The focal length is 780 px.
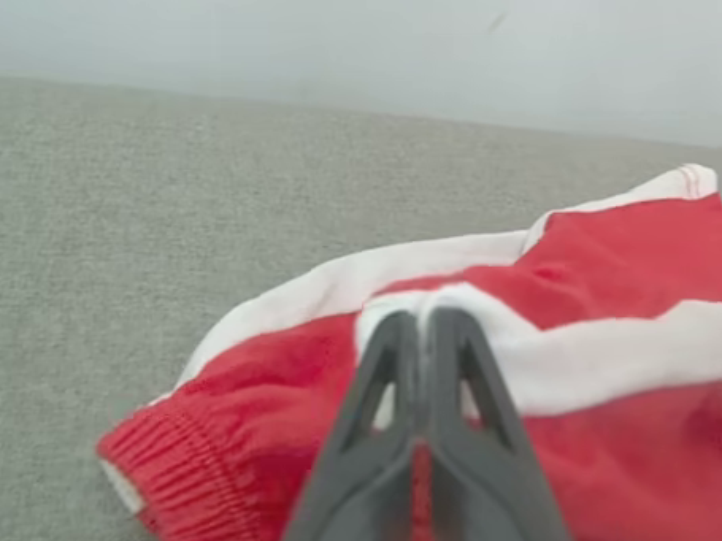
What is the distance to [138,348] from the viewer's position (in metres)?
0.224

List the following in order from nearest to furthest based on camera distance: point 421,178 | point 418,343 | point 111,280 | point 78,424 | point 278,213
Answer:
point 418,343
point 78,424
point 111,280
point 278,213
point 421,178

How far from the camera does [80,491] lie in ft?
0.612

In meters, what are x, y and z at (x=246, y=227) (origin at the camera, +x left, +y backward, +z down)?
(0.039, -0.279, -0.015)

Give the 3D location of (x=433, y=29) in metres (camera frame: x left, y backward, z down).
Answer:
(-0.051, -0.519, -0.161)

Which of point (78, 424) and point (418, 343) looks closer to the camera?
point (418, 343)

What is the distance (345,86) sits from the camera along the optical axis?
0.532 metres

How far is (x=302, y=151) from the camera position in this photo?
0.339 meters

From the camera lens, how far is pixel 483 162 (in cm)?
36.1

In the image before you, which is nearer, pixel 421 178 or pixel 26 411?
pixel 26 411

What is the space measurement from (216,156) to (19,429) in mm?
152

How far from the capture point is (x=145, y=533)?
181 millimetres

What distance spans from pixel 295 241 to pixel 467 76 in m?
0.310

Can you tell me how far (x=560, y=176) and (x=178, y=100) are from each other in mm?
184

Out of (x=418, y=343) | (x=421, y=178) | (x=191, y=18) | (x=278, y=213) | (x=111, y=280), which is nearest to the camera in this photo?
(x=418, y=343)

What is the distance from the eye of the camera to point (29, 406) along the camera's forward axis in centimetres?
20.2

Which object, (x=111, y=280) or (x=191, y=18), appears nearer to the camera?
(x=111, y=280)

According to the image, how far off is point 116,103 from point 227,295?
0.149 metres

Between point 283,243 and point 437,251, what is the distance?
0.055 meters

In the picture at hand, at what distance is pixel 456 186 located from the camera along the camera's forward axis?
13.24 inches

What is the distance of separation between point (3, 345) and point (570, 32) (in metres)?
0.445

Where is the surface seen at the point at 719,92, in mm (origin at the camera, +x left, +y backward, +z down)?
(-280, -584, -139)

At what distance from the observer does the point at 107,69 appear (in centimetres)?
49.5
